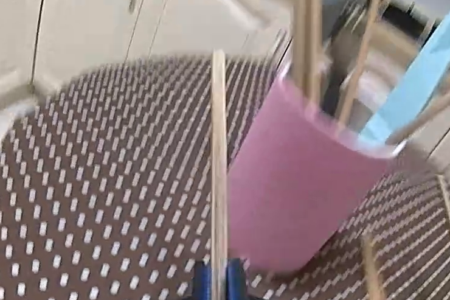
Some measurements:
### Placing a thin print of this photo face up on a lightbox and looking down, which side would the pink cup appear on: left or right?
right

### To fix the centring error on the pink cup, should the camera be rotated left or right?
right

